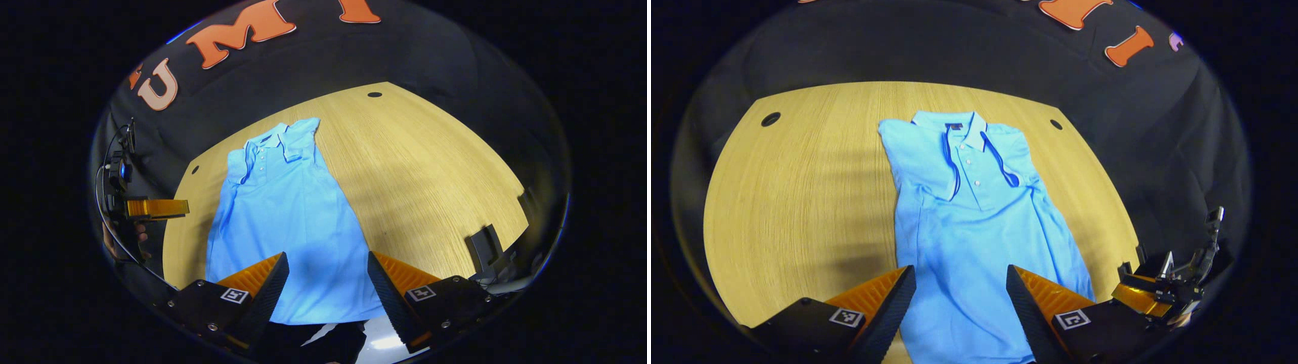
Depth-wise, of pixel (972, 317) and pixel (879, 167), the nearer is pixel (972, 317).
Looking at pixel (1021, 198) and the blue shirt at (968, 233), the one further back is pixel (1021, 198).
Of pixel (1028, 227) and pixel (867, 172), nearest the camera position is pixel (867, 172).
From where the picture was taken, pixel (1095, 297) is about 11 inches away.
